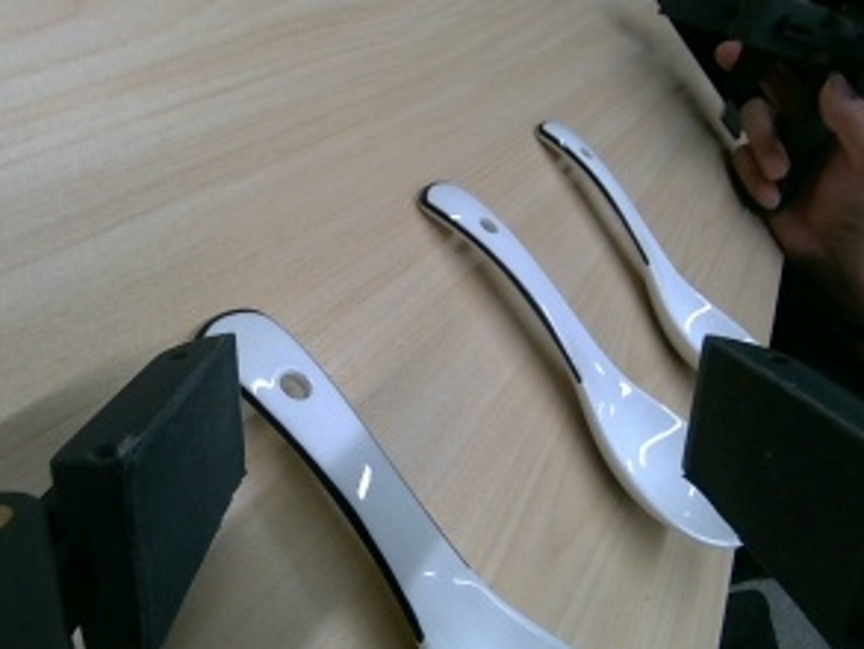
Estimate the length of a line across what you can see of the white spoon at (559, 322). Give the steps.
Physical span ≈ 12.1 cm
Endpoints: (464, 190), (719, 545)
Apparent span = √((719 − 464)² + (545 − 190)²) = 437 px
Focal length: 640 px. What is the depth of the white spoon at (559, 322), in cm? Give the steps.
Distance = focal length × physical span / apparent span = 640 × 12.1 / 437 = 17.7 cm
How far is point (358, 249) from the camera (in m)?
0.158
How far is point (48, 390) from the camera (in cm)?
10.0
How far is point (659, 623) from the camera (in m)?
0.174
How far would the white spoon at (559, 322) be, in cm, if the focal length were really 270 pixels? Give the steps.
Distance = focal length × physical span / apparent span = 270 × 12.1 / 437 = 7.5 cm
